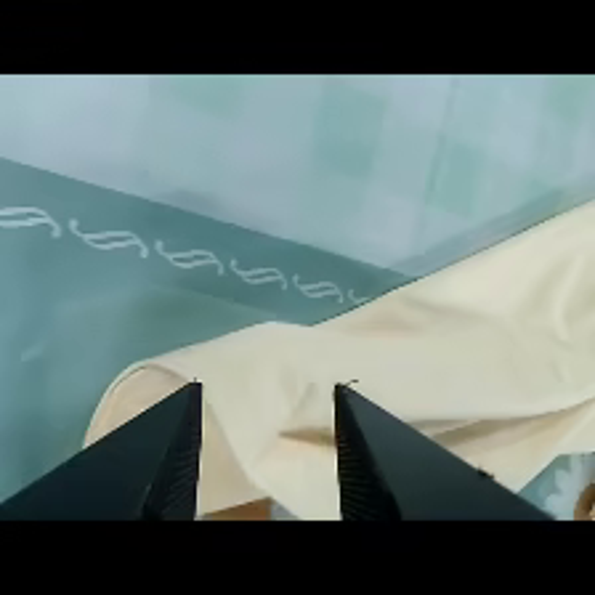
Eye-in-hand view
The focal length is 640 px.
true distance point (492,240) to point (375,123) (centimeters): 11
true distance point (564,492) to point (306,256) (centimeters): 29
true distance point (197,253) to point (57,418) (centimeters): 8
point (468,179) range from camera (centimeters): 34
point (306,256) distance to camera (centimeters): 29
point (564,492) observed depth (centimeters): 44
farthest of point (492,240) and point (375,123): point (492,240)
